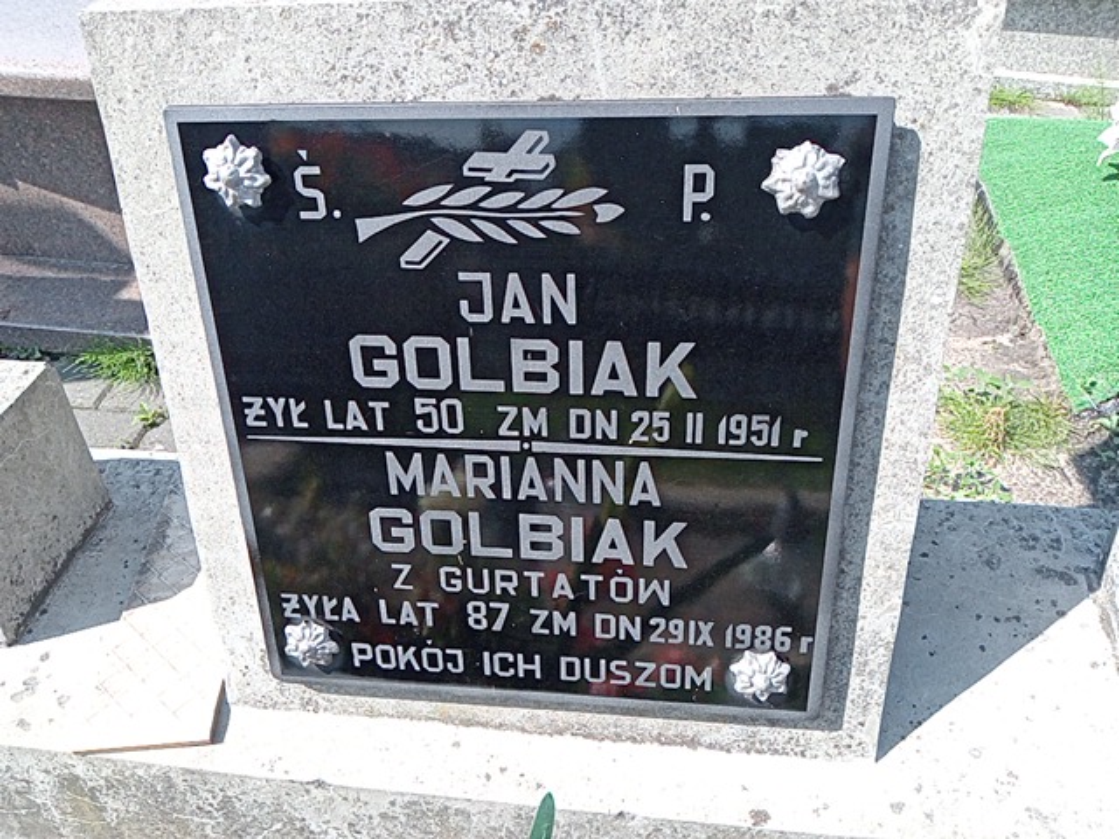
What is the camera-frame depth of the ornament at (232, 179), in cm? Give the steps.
Edges: (234, 134), (234, 212)
Real size parallel to the image plane ≈ 5.3 cm
Size in the image = 212 − 134 = 78 px
Focal length ≈ 900 px
Depth = focal length × real size ÷ size in the image = 900 × 5.3 ÷ 78 = 61.2 cm
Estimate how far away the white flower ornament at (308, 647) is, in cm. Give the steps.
Edges: (284, 647), (340, 647)
Real size parallel to the image plane ≈ 4.9 cm
Size in the image = 340 − 284 = 56 px
Depth = focal length × real size ÷ size in the image = 900 × 4.9 ÷ 56 = 78.8 cm
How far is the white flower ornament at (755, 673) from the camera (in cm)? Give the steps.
Edges: (727, 673), (790, 673)
Real size parallel to the image plane ≈ 5.2 cm
Size in the image = 790 − 727 = 63 px
Depth = focal length × real size ÷ size in the image = 900 × 5.2 ÷ 63 = 74.3 cm
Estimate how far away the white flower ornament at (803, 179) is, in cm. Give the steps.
Edges: (760, 184), (839, 183)
Real size parallel to the image plane ≈ 5.0 cm
Size in the image = √((839 − 760)² + (184 − 183)²) = 79 px
Depth = focal length × real size ÷ size in the image = 900 × 5.0 ÷ 79 = 57.0 cm
